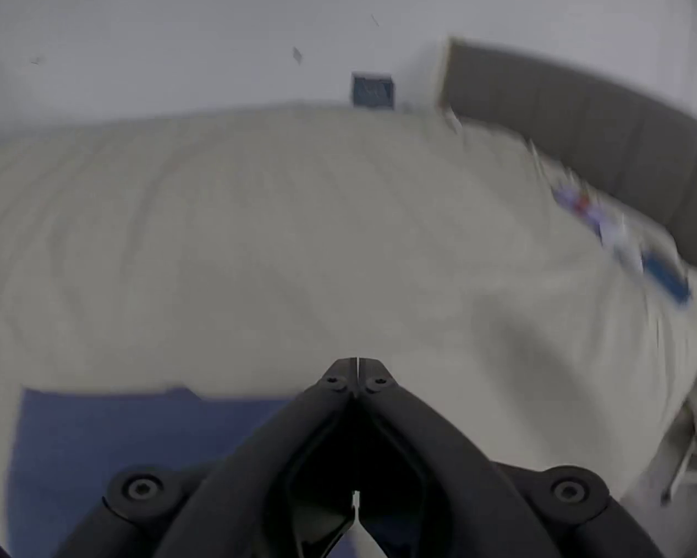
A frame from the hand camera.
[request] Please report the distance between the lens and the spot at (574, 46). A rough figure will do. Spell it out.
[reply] One hundred fourteen centimetres.
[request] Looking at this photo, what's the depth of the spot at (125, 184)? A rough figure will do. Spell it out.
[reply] Forty-two centimetres.
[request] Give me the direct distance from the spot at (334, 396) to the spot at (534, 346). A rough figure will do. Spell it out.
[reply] Thirty centimetres.
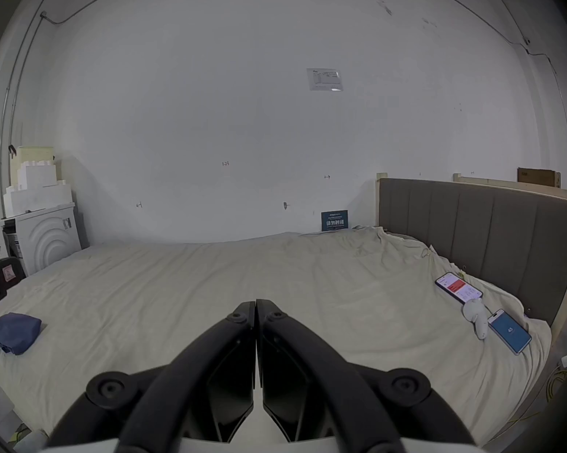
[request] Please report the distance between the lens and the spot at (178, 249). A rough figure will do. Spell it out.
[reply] One hundred four centimetres.
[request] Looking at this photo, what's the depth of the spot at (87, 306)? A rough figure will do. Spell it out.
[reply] Forty-four centimetres.
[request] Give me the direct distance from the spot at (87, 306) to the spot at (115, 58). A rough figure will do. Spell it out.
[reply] One hundred seventy-five centimetres.
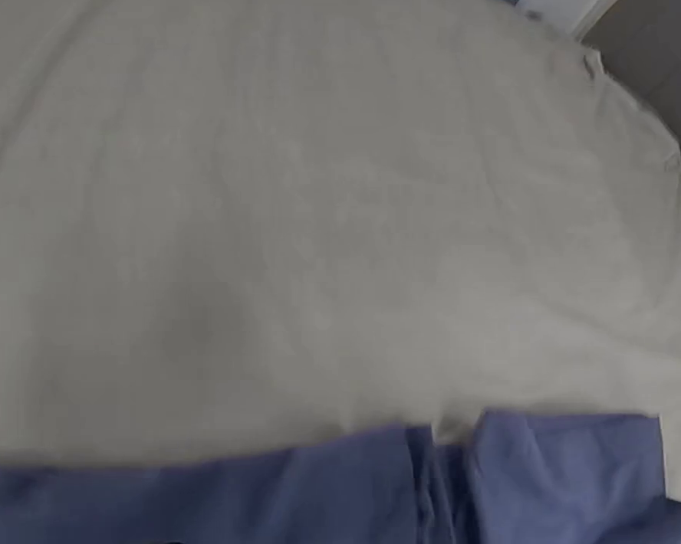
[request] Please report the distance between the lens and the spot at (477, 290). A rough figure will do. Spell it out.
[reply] Twenty-nine centimetres.
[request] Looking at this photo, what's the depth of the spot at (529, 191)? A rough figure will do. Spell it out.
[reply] Thirty-nine centimetres.
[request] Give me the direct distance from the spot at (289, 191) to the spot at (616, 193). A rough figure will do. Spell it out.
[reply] Forty-two centimetres.
